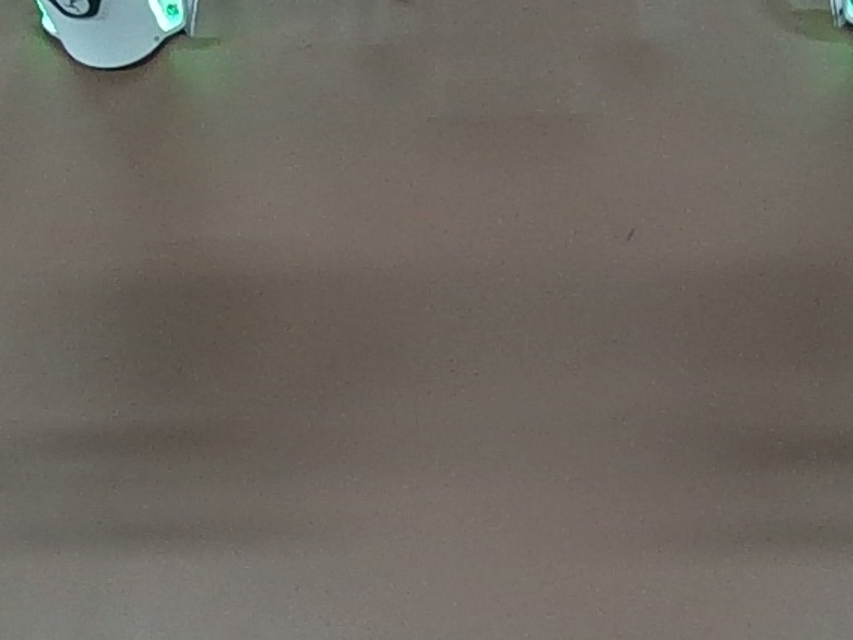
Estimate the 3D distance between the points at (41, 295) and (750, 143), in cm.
88.5
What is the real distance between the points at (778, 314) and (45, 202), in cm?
90.8
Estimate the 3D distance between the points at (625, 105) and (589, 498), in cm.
51.0
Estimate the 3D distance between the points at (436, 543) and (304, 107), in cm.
59.0
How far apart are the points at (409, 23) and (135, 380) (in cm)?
57.6
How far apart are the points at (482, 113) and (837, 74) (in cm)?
46.0
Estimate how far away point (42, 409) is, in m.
1.138
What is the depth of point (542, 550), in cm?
106.5
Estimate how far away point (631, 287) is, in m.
1.171
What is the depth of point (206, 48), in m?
1.307
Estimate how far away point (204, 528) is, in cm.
108.6
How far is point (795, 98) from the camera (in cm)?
126.2
